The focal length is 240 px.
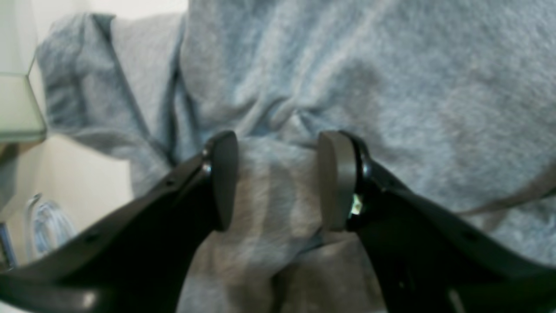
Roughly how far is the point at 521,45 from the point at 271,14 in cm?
12.9

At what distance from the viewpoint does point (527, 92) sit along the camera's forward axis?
0.11m

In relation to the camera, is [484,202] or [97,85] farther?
[97,85]

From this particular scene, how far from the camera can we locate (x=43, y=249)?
0.35 metres

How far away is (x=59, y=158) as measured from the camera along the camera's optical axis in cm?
32.0

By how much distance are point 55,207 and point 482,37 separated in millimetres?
489

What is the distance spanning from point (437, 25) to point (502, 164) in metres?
0.08

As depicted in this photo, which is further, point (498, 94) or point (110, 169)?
point (110, 169)

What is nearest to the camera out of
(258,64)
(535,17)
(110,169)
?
(535,17)

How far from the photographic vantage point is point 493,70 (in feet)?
0.37

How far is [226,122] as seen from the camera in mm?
169

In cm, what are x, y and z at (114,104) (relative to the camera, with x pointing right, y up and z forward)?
(-13.8, 4.4, 19.3)

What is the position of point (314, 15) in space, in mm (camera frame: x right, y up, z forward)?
(19, 84, 138)

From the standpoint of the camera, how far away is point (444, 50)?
0.393 feet

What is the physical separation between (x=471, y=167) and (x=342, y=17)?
0.350ft

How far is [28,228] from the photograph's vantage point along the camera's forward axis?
37.0 cm

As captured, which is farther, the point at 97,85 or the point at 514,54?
the point at 97,85

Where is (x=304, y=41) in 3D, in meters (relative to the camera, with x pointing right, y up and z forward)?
(0.013, 0.071, 0.144)

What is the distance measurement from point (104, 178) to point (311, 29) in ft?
0.94

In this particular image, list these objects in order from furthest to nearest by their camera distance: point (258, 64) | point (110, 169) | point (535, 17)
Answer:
1. point (110, 169)
2. point (258, 64)
3. point (535, 17)

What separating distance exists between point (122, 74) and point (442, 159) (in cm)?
23.7

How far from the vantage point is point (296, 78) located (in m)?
0.15

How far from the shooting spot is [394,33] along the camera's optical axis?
0.408 ft
